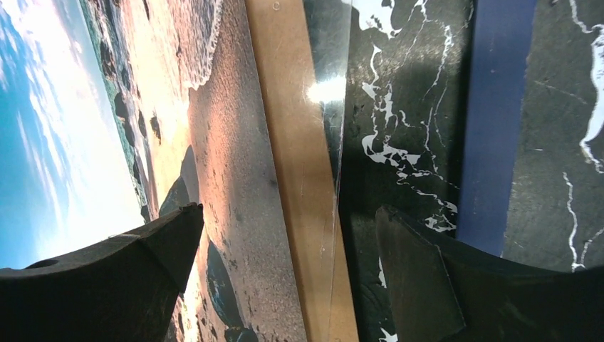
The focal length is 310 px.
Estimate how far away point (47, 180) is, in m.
0.229
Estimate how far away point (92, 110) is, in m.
0.201
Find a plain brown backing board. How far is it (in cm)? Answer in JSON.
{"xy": [276, 17], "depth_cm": 15.3}
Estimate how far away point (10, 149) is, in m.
0.233
